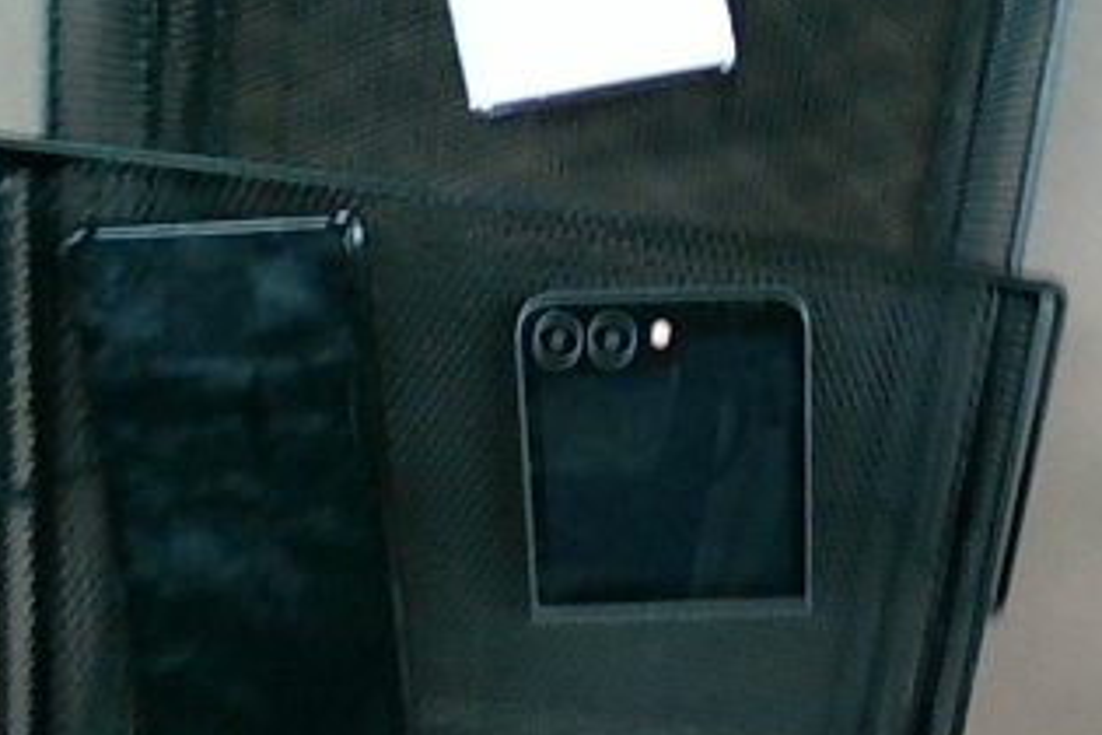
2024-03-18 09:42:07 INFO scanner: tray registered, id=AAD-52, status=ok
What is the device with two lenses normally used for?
It looks like a phone, normally used for calls, messages and taking photos.
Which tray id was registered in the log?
The log registered tray id AAD-52.
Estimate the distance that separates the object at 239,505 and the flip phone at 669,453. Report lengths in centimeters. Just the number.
11.0
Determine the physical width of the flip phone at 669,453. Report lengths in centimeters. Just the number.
7.2
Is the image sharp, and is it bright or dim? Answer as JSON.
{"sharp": false, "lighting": "dim"}
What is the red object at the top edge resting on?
The object at the top edge is white, not red, and it is resting on a dark, textured surface.
